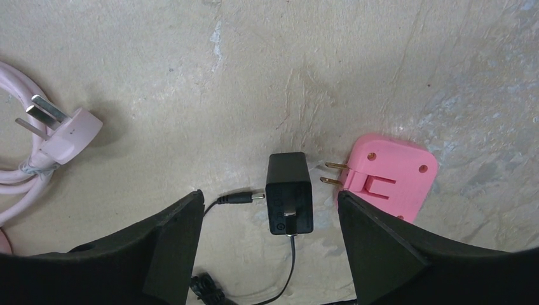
**If the black plug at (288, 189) is towed to the left on screen, is it being pulled toward the metal prong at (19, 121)? Format: JSON**
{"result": "yes"}

**After rotating the image a quarter turn to the left, would the black plug sit above or below the metal prong? Format: JSON**
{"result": "above"}

